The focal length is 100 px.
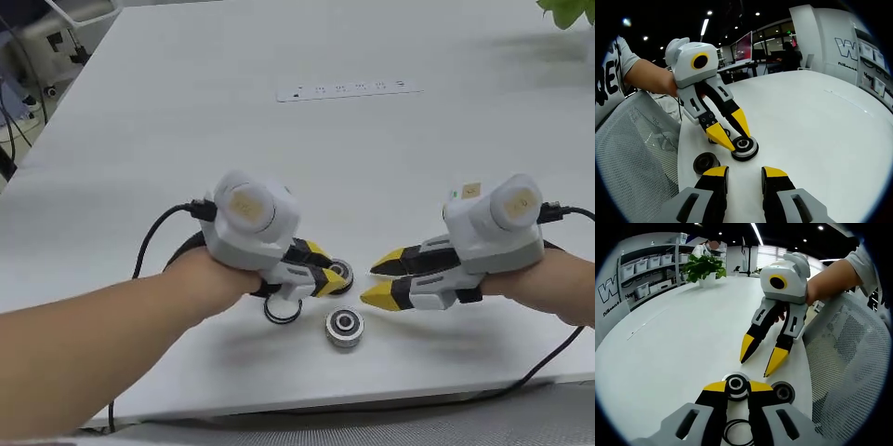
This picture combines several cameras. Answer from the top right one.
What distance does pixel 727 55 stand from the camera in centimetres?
387.5

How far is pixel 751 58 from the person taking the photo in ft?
1.81

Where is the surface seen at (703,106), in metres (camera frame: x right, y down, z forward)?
(-0.062, -0.017, 0.137)

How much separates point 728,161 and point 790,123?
0.462 feet

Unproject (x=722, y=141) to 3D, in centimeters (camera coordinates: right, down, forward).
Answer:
(-3.0, 3.2, 12.8)

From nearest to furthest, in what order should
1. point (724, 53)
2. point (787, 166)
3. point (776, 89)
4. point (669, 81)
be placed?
point (787, 166), point (669, 81), point (776, 89), point (724, 53)

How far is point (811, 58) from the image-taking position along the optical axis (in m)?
1.29

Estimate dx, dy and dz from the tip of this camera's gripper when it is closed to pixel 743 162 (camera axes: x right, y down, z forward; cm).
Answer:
(-0.6, 0.6, 1.4)

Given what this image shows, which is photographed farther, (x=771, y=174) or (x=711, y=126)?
(x=711, y=126)

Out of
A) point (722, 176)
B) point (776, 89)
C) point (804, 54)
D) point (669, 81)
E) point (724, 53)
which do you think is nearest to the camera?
point (722, 176)

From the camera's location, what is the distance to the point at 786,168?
11.6cm

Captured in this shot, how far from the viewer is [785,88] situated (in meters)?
0.35

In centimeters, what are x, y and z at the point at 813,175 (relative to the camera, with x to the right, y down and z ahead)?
(9.4, 7.9, 9.4)

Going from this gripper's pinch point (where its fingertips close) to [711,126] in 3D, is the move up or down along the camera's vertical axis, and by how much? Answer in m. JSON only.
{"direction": "up", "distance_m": 0.050}

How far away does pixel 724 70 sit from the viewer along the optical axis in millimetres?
568

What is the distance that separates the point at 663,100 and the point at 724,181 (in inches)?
39.26

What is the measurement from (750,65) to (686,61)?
0.62 meters

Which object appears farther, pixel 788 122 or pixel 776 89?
pixel 776 89

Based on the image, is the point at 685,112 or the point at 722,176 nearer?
the point at 722,176

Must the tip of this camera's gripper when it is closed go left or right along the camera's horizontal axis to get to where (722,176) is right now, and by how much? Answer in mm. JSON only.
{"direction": "left", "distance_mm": 26}

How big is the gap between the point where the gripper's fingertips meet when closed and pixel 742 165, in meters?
0.02

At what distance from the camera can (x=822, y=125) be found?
162 millimetres

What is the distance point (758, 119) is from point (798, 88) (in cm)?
25.4

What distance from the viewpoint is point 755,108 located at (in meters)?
0.27

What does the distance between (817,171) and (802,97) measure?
0.24 m

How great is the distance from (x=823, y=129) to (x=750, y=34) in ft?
2.26

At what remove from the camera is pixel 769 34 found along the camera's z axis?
249.4cm
